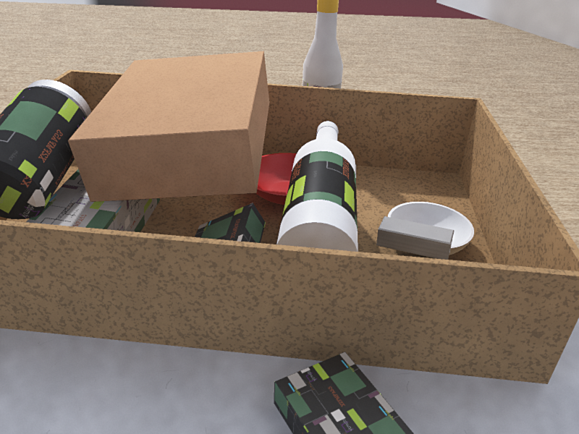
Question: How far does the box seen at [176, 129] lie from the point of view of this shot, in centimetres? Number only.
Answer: 48.6

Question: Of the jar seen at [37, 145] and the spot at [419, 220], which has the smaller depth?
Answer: jar seen at [37, 145]

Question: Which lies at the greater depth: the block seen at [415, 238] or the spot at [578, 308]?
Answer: block seen at [415, 238]

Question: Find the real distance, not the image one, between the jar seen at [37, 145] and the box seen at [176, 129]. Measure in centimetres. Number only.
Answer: 12.9

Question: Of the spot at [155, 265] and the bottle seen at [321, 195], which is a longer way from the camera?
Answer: bottle seen at [321, 195]

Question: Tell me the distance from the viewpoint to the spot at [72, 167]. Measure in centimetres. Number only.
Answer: 74.4

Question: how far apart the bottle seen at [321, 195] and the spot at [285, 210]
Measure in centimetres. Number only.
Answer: 4.1

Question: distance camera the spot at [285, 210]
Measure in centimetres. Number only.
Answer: 50.4

